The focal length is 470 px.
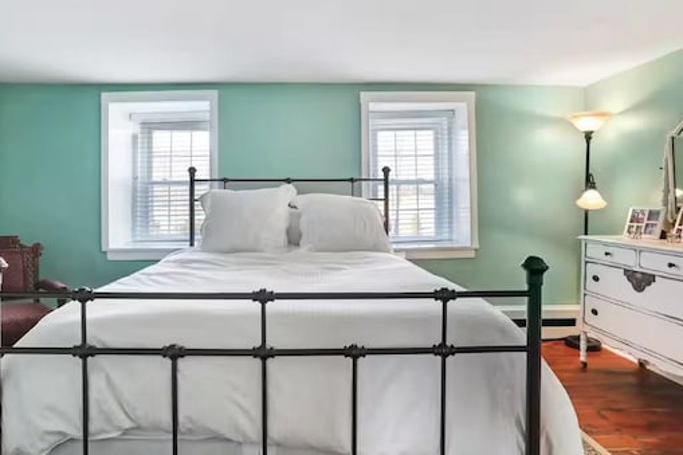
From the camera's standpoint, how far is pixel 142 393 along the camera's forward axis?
143cm

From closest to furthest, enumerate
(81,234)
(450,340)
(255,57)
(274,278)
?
(450,340) → (274,278) → (255,57) → (81,234)

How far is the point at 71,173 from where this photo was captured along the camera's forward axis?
3.68 metres

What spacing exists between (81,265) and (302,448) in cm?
303

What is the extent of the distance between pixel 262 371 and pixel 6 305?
102 inches

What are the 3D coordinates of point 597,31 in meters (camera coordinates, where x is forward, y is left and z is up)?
(2.75, -1.46, 1.12)

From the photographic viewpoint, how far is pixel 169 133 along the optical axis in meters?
3.90

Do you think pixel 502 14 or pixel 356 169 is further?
pixel 356 169

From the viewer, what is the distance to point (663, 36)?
2.87m

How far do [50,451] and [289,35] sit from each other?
7.43 ft

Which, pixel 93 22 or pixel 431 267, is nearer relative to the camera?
pixel 93 22

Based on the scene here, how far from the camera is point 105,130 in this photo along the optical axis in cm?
365

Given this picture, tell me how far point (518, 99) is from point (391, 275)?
2.54m

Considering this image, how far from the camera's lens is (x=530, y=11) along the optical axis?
242cm

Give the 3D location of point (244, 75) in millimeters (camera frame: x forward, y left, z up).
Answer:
(3511, 741, 1161)

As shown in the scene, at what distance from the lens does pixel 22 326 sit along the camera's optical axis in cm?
275

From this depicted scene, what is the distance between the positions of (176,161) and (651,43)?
11.4 feet

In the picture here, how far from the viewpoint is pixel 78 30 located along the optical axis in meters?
2.48

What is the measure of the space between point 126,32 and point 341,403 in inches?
90.7

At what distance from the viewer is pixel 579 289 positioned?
163 inches

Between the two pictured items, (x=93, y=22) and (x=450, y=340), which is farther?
(x=93, y=22)

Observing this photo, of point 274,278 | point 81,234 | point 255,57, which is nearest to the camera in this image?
point 274,278

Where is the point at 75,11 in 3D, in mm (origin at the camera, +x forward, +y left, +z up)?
(2232, 1334, 1084)
